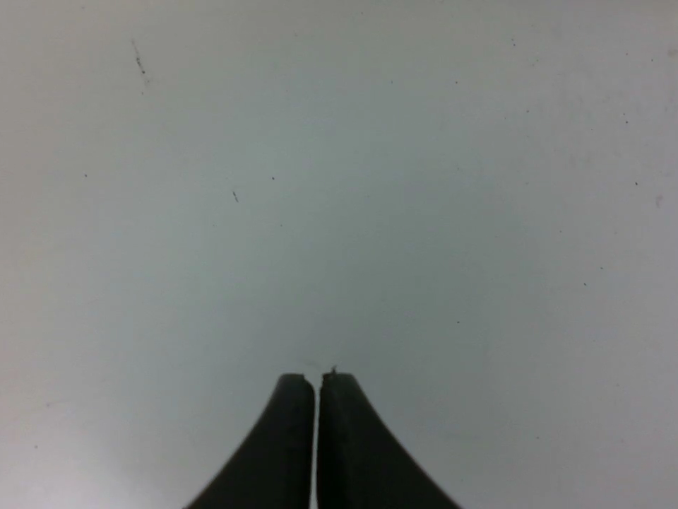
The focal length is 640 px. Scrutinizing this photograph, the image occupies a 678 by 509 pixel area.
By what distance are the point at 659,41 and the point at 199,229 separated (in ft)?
0.818

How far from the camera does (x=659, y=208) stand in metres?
0.311

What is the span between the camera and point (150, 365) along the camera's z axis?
24.7 centimetres

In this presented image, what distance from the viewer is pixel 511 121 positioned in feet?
1.003

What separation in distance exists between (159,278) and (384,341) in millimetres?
97

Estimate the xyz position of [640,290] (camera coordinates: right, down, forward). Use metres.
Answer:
(0.137, 0.017, 0.299)

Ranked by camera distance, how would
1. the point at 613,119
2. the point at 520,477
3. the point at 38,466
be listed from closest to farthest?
the point at 38,466 < the point at 520,477 < the point at 613,119

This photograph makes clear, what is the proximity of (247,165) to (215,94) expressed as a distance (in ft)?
0.115

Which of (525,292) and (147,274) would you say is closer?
(147,274)

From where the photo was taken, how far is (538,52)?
0.317 metres

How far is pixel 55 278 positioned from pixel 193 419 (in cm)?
7.8

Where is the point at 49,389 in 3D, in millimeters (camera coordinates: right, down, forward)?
(-110, 51, 238)

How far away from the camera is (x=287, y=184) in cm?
27.6

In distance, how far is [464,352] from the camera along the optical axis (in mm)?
275

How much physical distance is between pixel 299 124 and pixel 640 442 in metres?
0.202

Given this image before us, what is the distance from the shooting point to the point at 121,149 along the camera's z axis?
265mm

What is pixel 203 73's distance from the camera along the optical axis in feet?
0.919

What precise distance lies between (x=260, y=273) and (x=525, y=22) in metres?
0.182

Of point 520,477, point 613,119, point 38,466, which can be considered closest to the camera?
point 38,466

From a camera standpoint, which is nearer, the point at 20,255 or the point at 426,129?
the point at 20,255

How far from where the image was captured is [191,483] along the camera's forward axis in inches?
9.47

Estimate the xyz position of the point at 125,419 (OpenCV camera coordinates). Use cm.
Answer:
(-8.2, 6.3, 24.1)

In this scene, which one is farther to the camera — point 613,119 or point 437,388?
point 613,119
